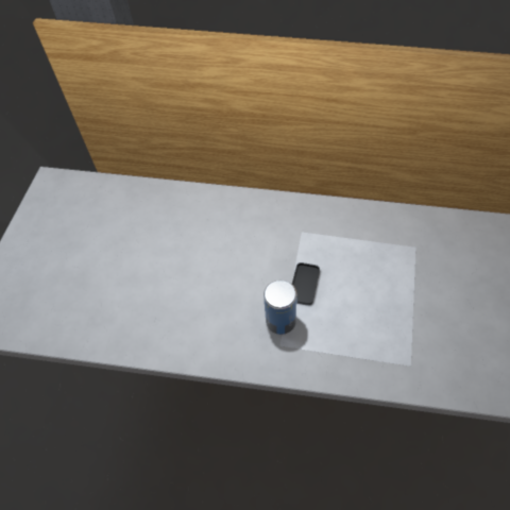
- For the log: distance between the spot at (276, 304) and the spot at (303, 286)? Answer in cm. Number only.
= 17.4
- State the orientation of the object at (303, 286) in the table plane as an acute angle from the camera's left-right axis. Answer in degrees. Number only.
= 76
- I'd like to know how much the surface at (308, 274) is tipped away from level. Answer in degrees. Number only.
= 0
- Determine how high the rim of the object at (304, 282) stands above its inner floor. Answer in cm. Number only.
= 1.1
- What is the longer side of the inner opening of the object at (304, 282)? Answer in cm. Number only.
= 9.8
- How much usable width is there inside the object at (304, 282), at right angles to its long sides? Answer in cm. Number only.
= 5.2
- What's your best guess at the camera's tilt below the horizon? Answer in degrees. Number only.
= 56
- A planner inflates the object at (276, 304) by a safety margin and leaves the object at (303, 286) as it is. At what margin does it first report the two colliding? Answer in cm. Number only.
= 1.9
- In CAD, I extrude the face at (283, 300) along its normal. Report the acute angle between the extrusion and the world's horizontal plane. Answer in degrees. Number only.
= 88
